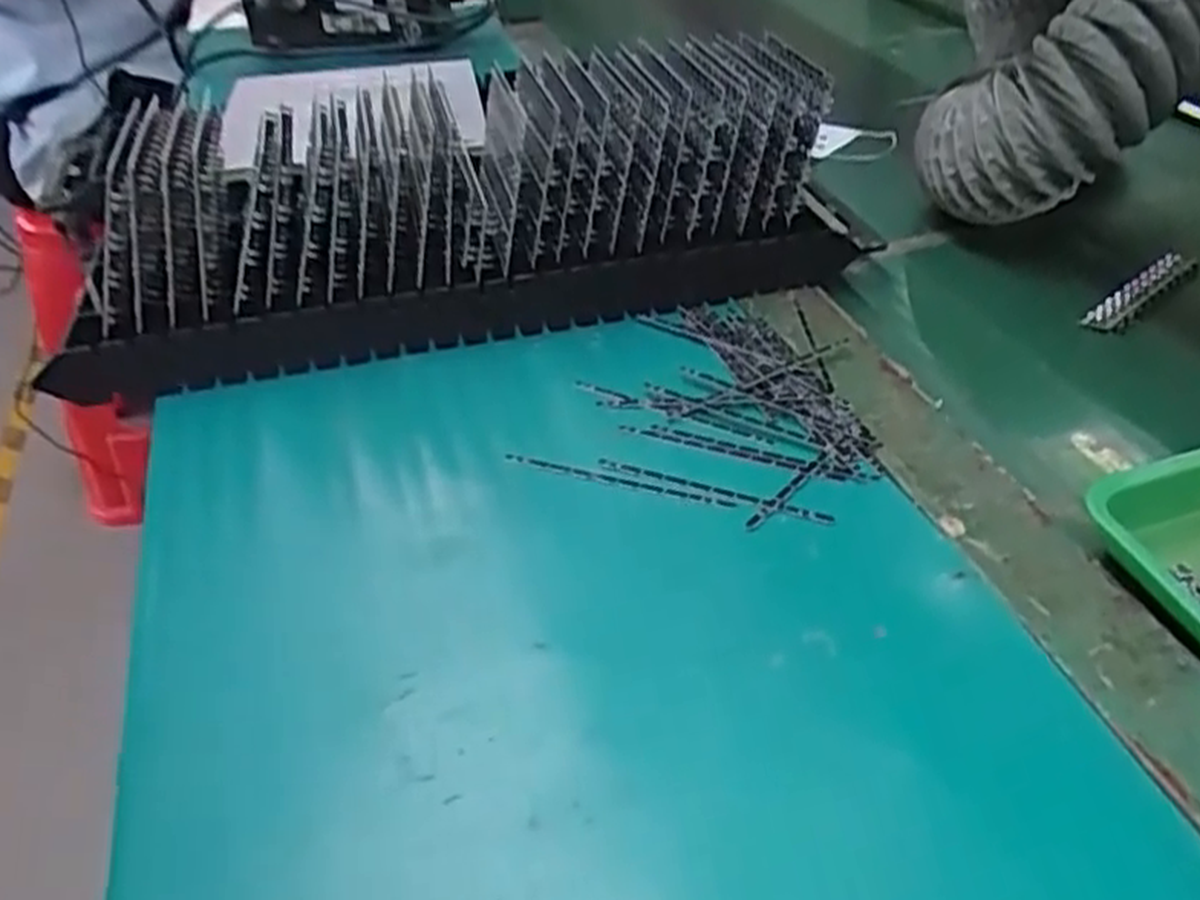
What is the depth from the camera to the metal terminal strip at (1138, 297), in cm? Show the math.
Edges: (1091, 330), (1185, 256)
Actual span across the line of sight: about 6.7 cm
Apparent span = sqrt((1185 - 1091)^2 + (330 - 256)^2) = 120 px
Focal length: about 1000 px
Distance from the camera = focal length * actual span / apparent span = 1000 * 6.7 / 120 = 55.8 cm
